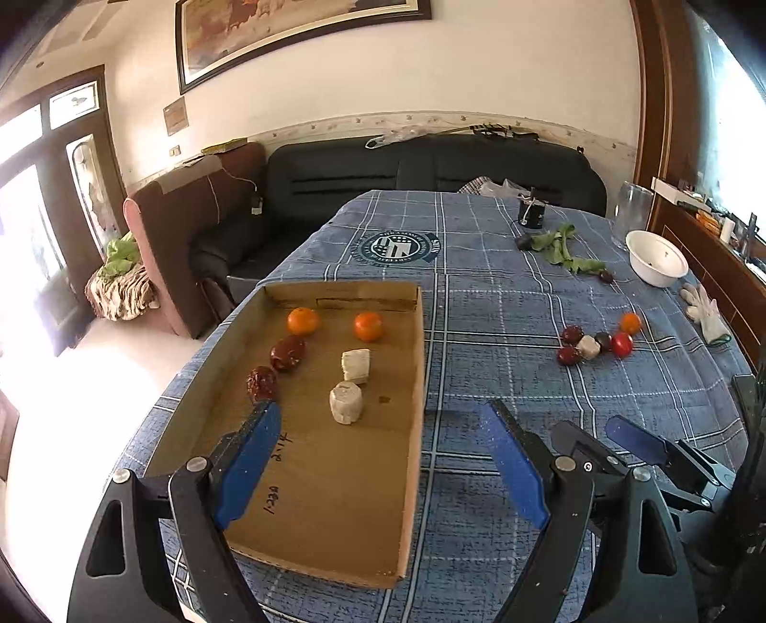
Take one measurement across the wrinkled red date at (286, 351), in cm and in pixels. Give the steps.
Real span ≈ 2.9 cm
Edges: (277, 342), (298, 363)
Span in pixels = √((298 − 277)² + (363 − 342)²) = 30 px
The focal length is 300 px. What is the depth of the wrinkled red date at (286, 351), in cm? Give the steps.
Distance = focal length × real span ÷ span in pixels = 300 × 2.9 ÷ 30 = 29.0 cm
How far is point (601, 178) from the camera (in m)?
1.15
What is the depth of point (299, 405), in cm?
25.6
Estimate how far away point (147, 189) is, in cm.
93.4
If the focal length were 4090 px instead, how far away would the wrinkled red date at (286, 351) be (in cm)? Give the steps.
Distance = focal length × real span ÷ span in pixels = 4090 × 2.9 ÷ 30 = 395.4 cm
